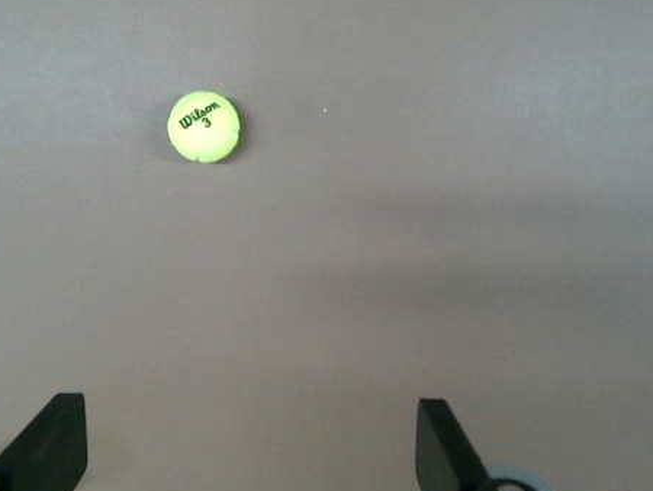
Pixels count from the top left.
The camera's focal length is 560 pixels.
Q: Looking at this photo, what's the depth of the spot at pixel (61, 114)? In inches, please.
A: 21.9 in
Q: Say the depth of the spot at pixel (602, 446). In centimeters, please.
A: 68.3 cm
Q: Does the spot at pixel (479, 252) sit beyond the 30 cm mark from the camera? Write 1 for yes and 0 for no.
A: 1
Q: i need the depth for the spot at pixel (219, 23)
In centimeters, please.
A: 55.5 cm
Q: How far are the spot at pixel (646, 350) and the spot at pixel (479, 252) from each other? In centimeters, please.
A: 22.9 cm
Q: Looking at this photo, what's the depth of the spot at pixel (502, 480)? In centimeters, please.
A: 11.8 cm
